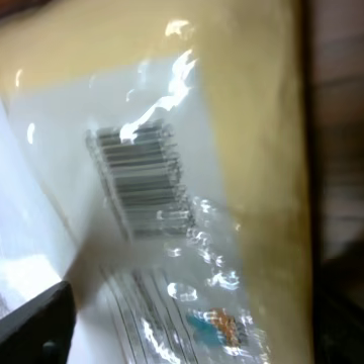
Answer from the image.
### what's the in-plane offset to the barcode at 139,182 from the tool tip's line
12 mm to the left / 38 mm up

